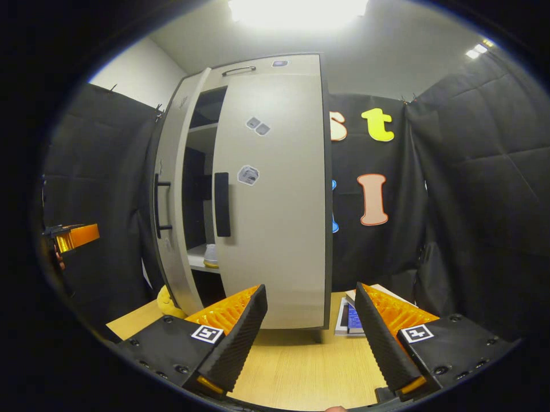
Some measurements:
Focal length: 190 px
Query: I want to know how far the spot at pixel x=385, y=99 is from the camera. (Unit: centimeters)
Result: 92.4 cm
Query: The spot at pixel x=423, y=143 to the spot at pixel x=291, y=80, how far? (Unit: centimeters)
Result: 88.8 cm
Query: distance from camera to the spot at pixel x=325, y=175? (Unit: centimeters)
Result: 37.7 cm
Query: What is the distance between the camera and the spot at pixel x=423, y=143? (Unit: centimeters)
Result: 74.1 cm
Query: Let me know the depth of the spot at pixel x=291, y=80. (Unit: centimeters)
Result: 37.7 cm
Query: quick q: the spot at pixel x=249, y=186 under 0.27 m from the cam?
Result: nope
